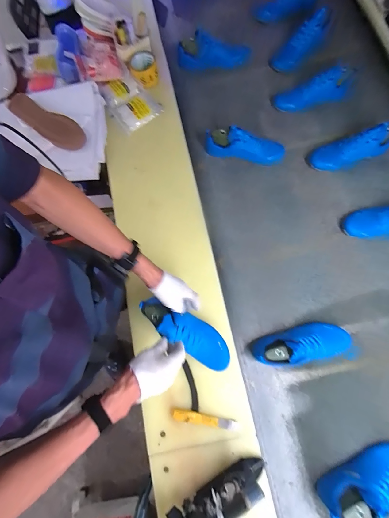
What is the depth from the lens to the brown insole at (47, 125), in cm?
76.3
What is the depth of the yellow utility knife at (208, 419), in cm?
59.6
